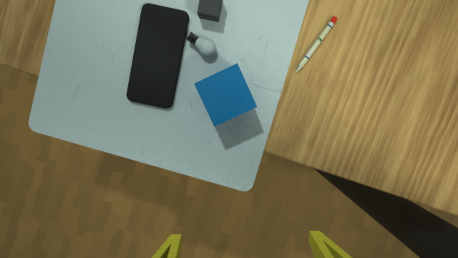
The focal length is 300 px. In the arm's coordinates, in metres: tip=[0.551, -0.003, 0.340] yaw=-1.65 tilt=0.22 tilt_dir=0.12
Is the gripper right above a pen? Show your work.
Pen: at (317, 43)
Going straight down, the gripper lands at: (235, 136)
Error right in the picture ≈ 0.118 m
Error up in the picture ≈ 0.134 m
Picture right, in the arm's axes = (cos(yaw), sin(yaw)) = (cos(-1.65), sin(-1.65)) = (-0.079, -0.997)
Picture up, in the arm's axes = (-sin(yaw), cos(yaw)) = (0.997, -0.079)
Move = error right × picture right + error up × picture up = 0.118 × (-0.079, -0.997) + 0.134 × (0.997, -0.079) = (0.124, -0.128) m
Goal = tip + move = (0.551, -0.003) + (0.124, -0.128) = (0.675, -0.131) m
Length of the move = √(0.124² + (-0.128)²) = 0.178 m
Lined up (within 0.02 m)? 0.178 ≥ 0.02, so no
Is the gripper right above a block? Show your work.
Block: at (225, 94)
Going straight down, the gripper lands at: (235, 136)
Error right in the picture ≈ -0.013 m
Error up in the picture ≈ 0.061 m
Picture right, in the arm's axes = (cos(yaw), sin(yaw)) = (cos(-1.65), sin(-1.65)) = (-0.079, -0.997)
Picture up, in the arm's axes = (-sin(yaw), cos(yaw)) = (0.997, -0.079)
Move = error right × picture right + error up × picture up = -0.013 × (-0.079, -0.997) + 0.061 × (0.997, -0.079) = (0.062, 0.008) m
Goal = tip + move = (0.551, -0.003) + (0.062, 0.008) = (0.613, 0.005) m
Length of the move = √(0.062² + 0.008²) = 0.063 m
Lined up (within 0.02 m)? 0.063 ≥ 0.02, so no
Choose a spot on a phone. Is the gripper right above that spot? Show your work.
Phone: at (157, 55)
Going straight down, the gripper lands at: (235, 136)
Error right in the picture ≈ -0.111 m
Error up in the picture ≈ 0.119 m
Picture right, in the arm's axes = (cos(yaw), sin(yaw)) = (cos(-1.65), sin(-1.65)) = (-0.079, -0.997)
Picture up, in the arm's axes = (-sin(yaw), cos(yaw)) = (0.997, -0.079)
Move = error right × picture right + error up × picture up = -0.111 × (-0.079, -0.997) + 0.119 × (0.997, -0.079) = (0.127, 0.101) m
Goal = tip + move = (0.551, -0.003) + (0.127, 0.101) = (0.678, 0.098) m
Length of the move = √(0.127² + 0.101²) = 0.162 m
Lined up (within 0.02 m)? 0.162 ≥ 0.02, so no
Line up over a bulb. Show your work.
Bulb: at (202, 44)
Going straight down, the gripper lands at: (235, 136)
Error right in the picture ≈ -0.046 m
Error up in the picture ≈ 0.132 m
Picture right, in the arm's axes = (cos(yaw), sin(yaw)) = (cos(-1.65), sin(-1.65)) = (-0.079, -0.997)
Picture up, in the arm's axes = (-sin(yaw), cos(yaw)) = (0.997, -0.079)
Move = error right × picture right + error up × picture up = -0.046 × (-0.079, -0.997) + 0.132 × (0.997, -0.079) = (0.135, 0.035) m
Goal = tip + move = (0.551, -0.003) + (0.135, 0.035) = (0.686, 0.032) m
Length of the move = √(0.135² + 0.035²) = 0.139 m
Lined up before moving (within 0.02 m)? 0.139 ≥ 0.02, so no
